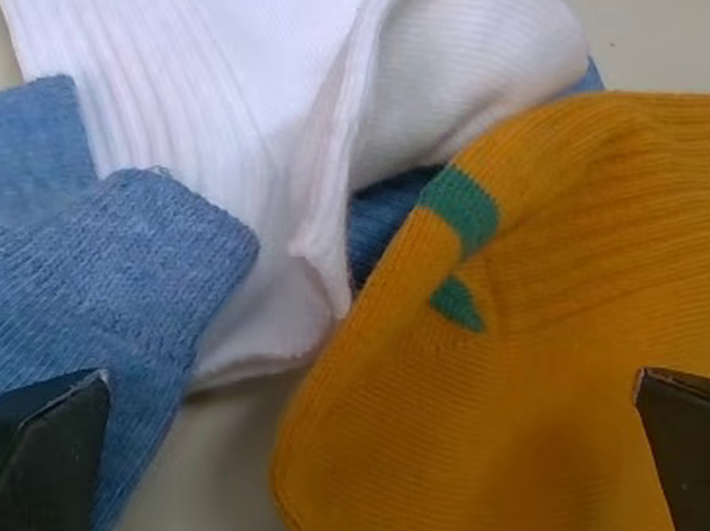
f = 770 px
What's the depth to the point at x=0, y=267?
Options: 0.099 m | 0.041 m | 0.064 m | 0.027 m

0.099 m

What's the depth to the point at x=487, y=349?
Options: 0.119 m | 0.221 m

0.119 m

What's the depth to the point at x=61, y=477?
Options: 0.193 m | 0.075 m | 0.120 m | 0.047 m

0.075 m

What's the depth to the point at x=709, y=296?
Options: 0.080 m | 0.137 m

0.137 m

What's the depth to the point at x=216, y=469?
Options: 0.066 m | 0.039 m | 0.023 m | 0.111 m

0.111 m

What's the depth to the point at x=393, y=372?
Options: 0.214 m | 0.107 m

0.107 m

